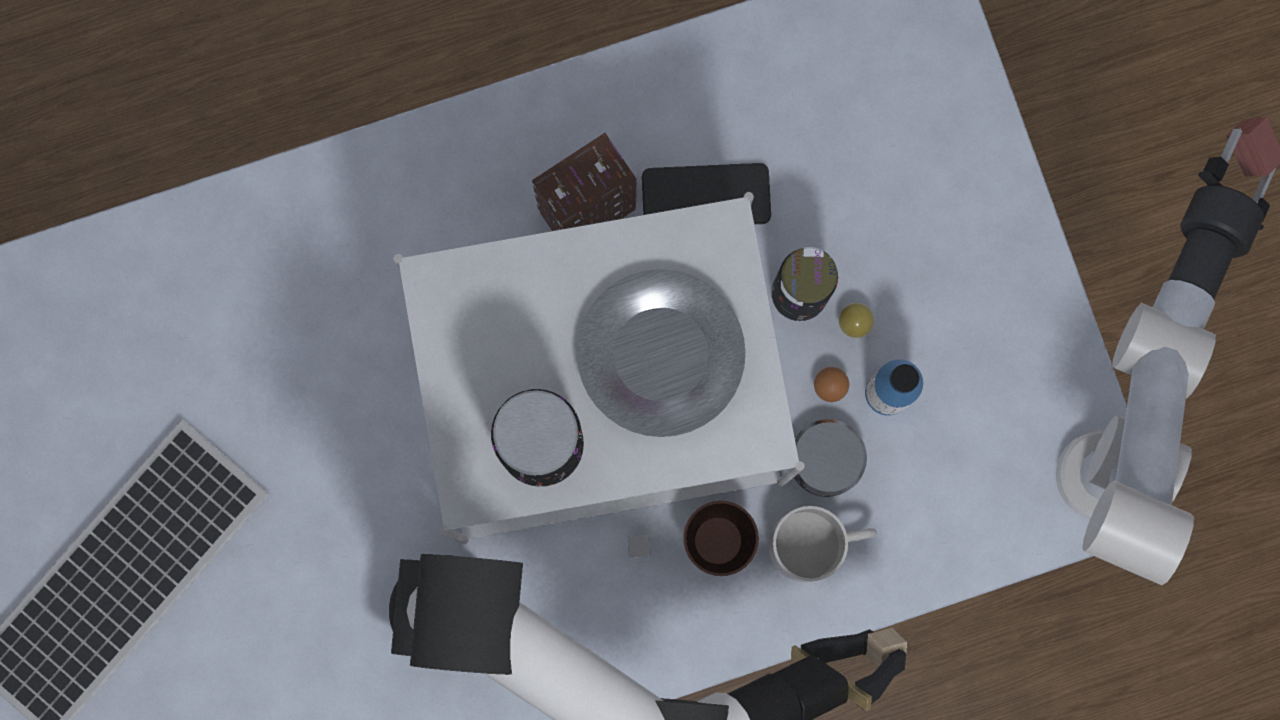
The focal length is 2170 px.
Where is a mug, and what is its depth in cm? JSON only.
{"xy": [811, 544], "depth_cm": 242.5}
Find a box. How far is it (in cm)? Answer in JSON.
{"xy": [586, 187], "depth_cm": 229.8}
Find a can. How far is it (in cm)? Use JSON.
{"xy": [830, 457], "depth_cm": 240.5}
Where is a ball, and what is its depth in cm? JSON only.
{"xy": [856, 320], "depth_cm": 241.9}
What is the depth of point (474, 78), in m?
3.451
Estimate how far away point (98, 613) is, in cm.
239.7
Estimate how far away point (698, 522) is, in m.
2.401
